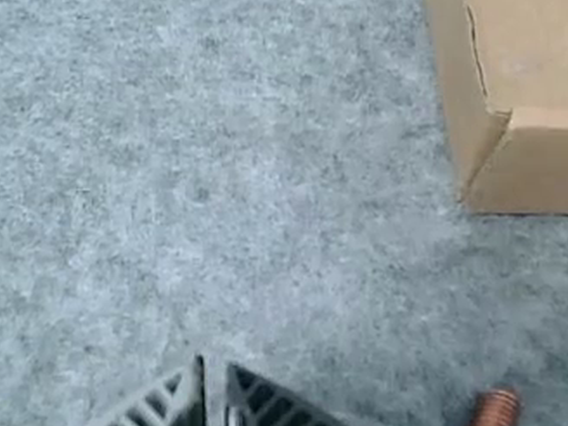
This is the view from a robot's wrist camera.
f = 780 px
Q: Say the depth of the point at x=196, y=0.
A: about 23.0cm
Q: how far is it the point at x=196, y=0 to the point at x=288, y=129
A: about 5.2cm
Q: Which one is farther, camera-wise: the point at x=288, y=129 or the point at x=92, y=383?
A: the point at x=288, y=129
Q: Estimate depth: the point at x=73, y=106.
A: about 21.0cm
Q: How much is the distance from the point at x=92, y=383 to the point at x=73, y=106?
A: about 7.7cm
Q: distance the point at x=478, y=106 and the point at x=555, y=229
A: about 3.9cm
